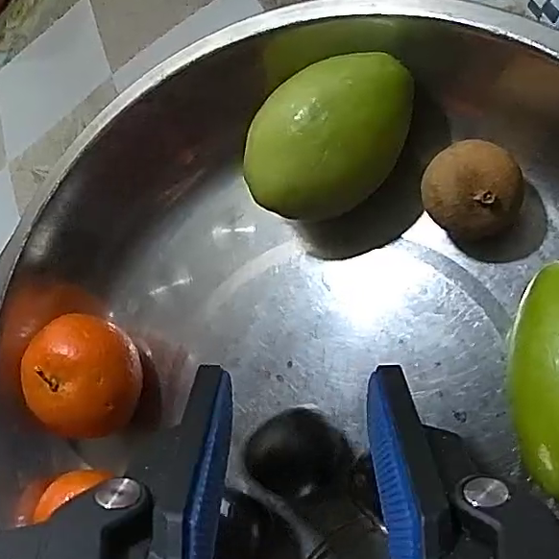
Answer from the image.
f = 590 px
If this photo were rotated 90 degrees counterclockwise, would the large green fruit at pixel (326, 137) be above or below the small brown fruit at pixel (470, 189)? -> below
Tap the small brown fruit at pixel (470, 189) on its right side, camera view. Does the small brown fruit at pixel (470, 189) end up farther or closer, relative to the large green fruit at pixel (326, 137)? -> closer
